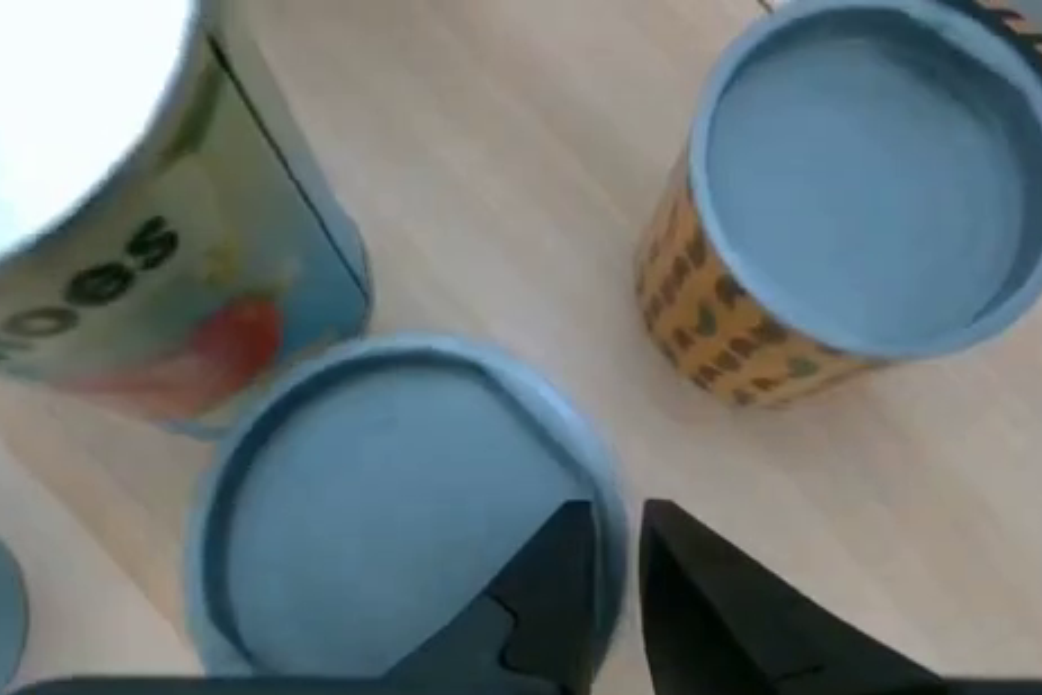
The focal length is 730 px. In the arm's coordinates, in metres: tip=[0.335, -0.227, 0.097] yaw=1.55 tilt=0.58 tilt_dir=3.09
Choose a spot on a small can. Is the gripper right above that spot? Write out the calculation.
Small can: pixel (392, 529)
Where the gripper would land: (589, 546)
Offset right in the image ≈ -0.034 m
Offset up in the image ≈ 0.000 m
Image right, in the arm's axes = (cos(yaw), sin(yaw)) = (cos(1.55), sin(1.55)) = (0.021, 1.000)
Image up, in the arm's axes = (-sin(yaw), cos(yaw)) = (-1.000, 0.021)
Move = offset right × image right + offset up × image up = -0.034 × (0.021, 1.000) + 0.000 × (-1.000, 0.021) = (-0.001, -0.034) m
Target = tip + move = (0.335, -0.227) + (-0.001, -0.034) = (0.334, -0.261) m
Length of the move = √((-0.001)² + (-0.034)²) = 0.034 m
Lined up (within 0.02 m)? 0.034 ≥ 0.02, so no
